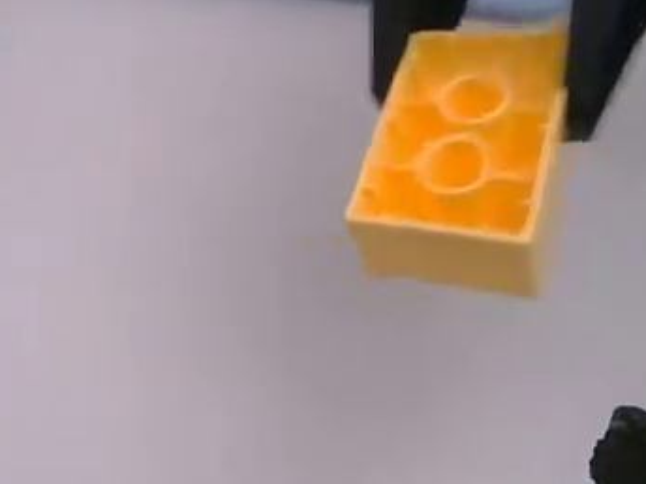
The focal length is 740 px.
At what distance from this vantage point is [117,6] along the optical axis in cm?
49.3

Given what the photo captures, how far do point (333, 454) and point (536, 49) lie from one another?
9.98 inches

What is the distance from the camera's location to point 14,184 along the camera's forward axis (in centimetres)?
41.5

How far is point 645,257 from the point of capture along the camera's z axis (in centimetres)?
41.8

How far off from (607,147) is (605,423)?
16.9 centimetres

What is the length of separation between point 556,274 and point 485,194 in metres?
0.30

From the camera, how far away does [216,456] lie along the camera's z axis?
0.35 metres

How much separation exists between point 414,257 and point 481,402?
25.5 cm

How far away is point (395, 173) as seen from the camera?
137mm

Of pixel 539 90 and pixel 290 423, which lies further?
pixel 290 423

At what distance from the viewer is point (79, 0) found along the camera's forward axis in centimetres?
49.5

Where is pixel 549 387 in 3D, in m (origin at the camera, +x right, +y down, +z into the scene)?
(0.109, 0.070, 0.377)

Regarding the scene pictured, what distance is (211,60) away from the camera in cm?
47.1

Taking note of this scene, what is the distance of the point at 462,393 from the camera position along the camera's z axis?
37.2 centimetres

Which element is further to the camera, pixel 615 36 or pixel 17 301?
pixel 17 301

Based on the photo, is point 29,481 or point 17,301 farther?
point 17,301

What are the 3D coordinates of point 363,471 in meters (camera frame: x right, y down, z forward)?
(0.017, 0.105, 0.349)
